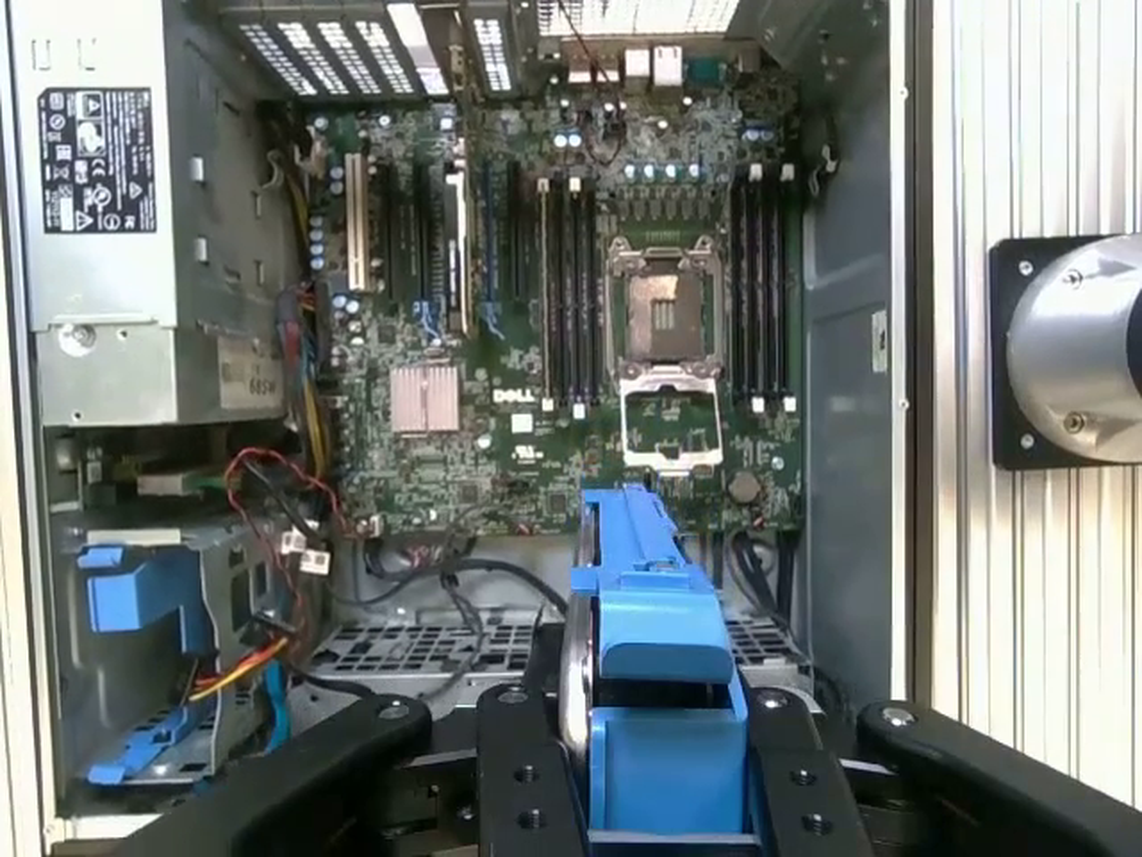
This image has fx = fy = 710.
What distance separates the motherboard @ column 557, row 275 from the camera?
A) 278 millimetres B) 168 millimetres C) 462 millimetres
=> C
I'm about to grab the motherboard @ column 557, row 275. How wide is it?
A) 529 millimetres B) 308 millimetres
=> B
